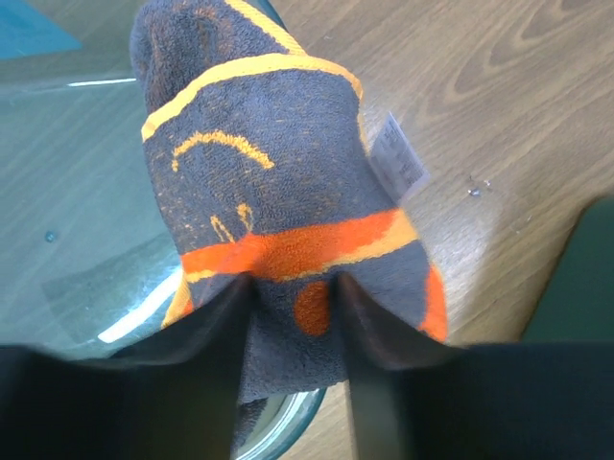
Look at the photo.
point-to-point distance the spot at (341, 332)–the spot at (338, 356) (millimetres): 18
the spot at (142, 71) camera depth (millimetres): 167
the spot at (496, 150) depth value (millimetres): 235
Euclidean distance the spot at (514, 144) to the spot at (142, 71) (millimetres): 215
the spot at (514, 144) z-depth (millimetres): 234
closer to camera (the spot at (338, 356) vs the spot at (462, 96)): spot at (338, 356)
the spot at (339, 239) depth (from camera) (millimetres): 132
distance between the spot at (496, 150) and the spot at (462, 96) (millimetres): 40
